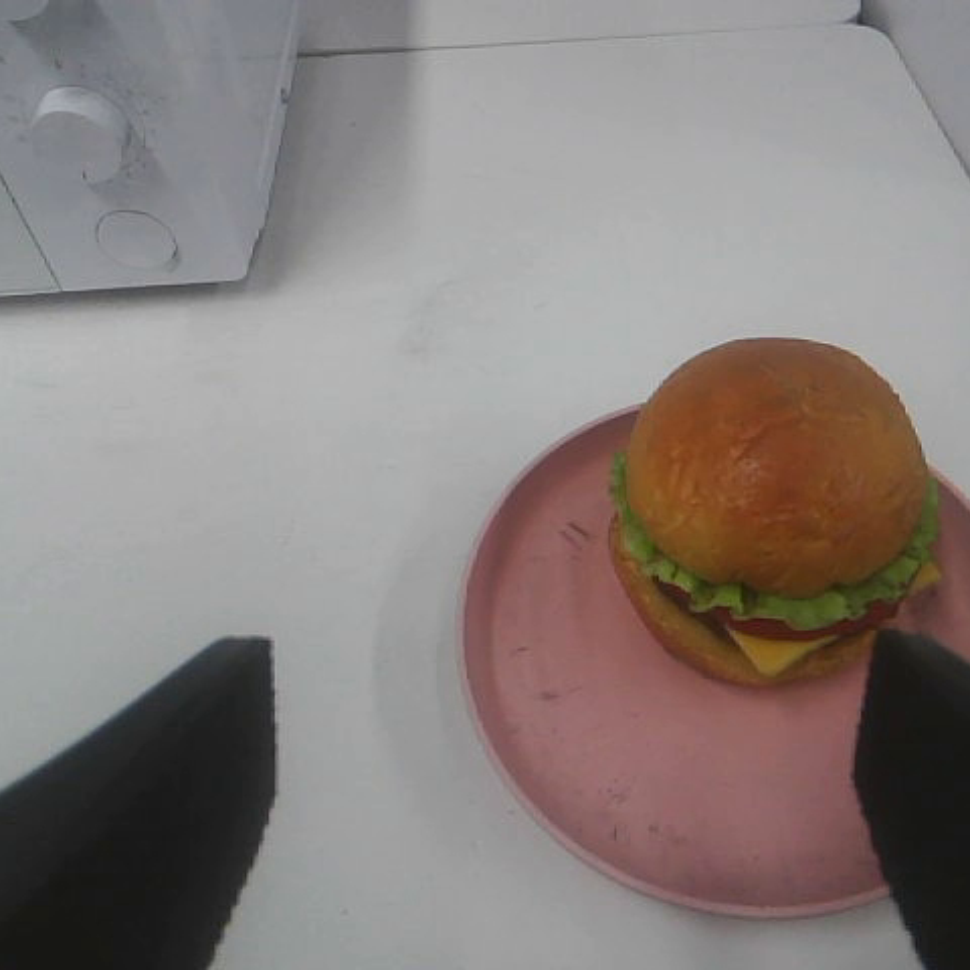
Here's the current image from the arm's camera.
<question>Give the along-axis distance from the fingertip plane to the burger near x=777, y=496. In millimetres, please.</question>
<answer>177 millimetres or so.</answer>
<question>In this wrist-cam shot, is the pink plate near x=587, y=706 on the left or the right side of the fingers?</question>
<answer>The pink plate near x=587, y=706? right.</answer>
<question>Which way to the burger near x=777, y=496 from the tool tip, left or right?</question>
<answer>Right.</answer>
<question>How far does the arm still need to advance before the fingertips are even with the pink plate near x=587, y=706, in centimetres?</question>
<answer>I'd say 20.2 centimetres.</answer>
